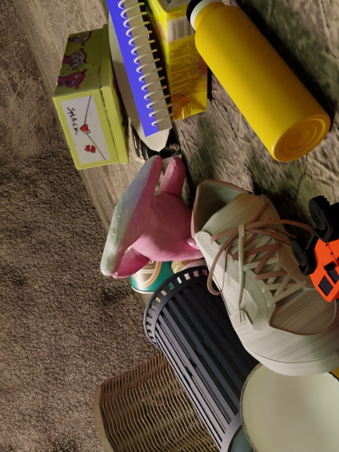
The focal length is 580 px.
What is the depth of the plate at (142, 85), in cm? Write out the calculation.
Edges: (121, 0), (158, 151)
True span ≈ 18.8 cm
Apparent span = √((158 − 121)² + (151 − 0)²) = 155 px
Distance = focal length × true span / apparent span = 580 × 18.8 / 155 = 70.3 cm
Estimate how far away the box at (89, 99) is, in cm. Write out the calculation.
Edges: (72, 34), (100, 166)
True span ≈ 19.5 cm
Apparent span = √((100 − 72)² + (166 − 34)²) = 135 px
Distance = focal length × true span / apparent span = 580 × 19.5 / 135 = 83.8 cm
